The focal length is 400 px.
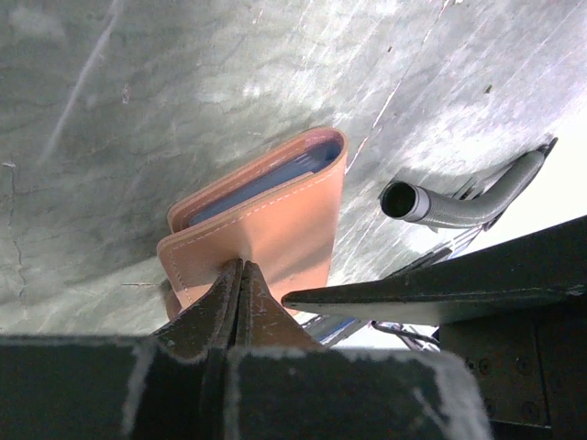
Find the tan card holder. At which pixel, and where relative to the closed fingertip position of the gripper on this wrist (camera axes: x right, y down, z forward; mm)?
(290, 225), offset (17, -16, 2)

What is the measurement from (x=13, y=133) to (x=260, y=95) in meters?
0.07

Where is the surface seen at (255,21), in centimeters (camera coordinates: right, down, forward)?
(-1.0, -5.1, 10.2)

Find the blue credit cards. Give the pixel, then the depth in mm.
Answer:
[276, 177], 144 mm

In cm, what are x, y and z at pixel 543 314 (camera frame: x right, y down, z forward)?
(8.6, 3.3, 14.3)

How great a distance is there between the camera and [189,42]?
92 millimetres

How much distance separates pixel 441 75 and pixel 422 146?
0.06 meters

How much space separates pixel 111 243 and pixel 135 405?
0.10 m

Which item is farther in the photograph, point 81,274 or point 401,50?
point 401,50

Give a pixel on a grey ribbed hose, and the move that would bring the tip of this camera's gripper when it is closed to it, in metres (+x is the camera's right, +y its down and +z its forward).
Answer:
[459,203], offset (0.152, -0.031, 0.182)

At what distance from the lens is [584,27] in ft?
1.07

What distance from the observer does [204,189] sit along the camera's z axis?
13.2 centimetres

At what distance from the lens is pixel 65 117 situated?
0.08m

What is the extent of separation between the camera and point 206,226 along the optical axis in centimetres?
12.4

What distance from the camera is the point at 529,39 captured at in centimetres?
25.5

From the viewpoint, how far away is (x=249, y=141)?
133 millimetres

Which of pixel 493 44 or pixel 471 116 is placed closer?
pixel 493 44

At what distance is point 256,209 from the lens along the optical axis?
13.1 centimetres

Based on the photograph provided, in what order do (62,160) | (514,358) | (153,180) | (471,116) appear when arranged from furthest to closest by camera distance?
1. (471,116)
2. (514,358)
3. (153,180)
4. (62,160)

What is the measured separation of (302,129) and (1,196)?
0.10m
